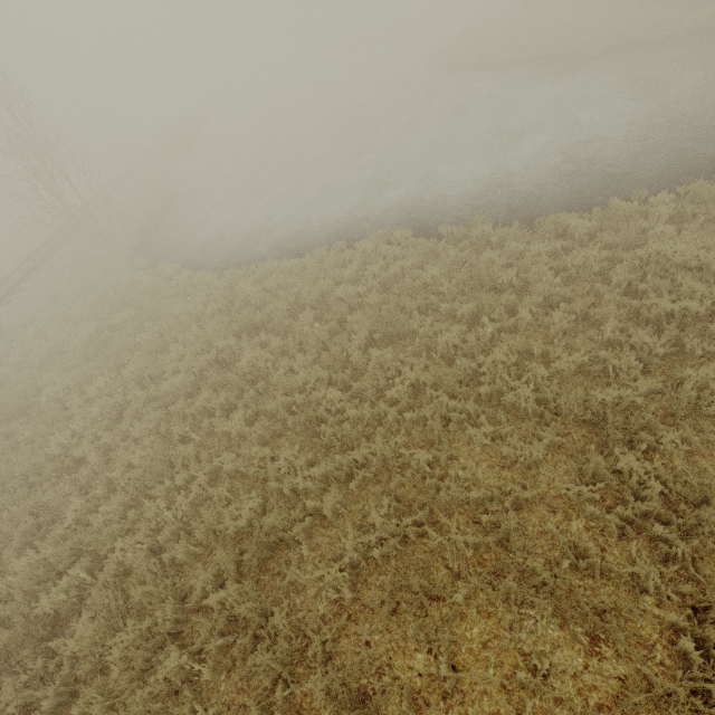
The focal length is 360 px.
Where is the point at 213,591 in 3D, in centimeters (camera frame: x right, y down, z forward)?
(-195, 319, 487)

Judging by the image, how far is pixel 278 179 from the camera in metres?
18.7

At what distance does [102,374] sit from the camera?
9789mm

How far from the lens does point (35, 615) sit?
17.2ft

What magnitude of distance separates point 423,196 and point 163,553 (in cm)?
1199

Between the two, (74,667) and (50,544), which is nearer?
(74,667)

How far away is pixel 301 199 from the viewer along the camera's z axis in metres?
15.6

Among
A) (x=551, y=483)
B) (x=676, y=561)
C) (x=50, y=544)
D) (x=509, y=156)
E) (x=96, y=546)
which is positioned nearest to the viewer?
(x=676, y=561)

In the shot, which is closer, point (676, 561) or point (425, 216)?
point (676, 561)

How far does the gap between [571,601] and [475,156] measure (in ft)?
45.3

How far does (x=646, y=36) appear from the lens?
16406 millimetres

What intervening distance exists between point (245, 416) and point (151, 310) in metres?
6.43

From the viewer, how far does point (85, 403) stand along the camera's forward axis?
9.27 metres

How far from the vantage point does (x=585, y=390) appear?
553 centimetres

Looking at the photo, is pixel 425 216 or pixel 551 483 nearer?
pixel 551 483

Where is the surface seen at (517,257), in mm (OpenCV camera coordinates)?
(3633, -2266, 8102)

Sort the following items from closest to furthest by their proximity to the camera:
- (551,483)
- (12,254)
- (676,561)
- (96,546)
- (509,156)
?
(676,561)
(551,483)
(96,546)
(509,156)
(12,254)

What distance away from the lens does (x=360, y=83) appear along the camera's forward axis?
31.7m

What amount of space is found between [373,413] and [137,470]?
176 inches

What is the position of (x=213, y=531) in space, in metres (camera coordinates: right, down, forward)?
(-2.31, 2.80, 5.75)

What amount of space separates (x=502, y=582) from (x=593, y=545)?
129cm
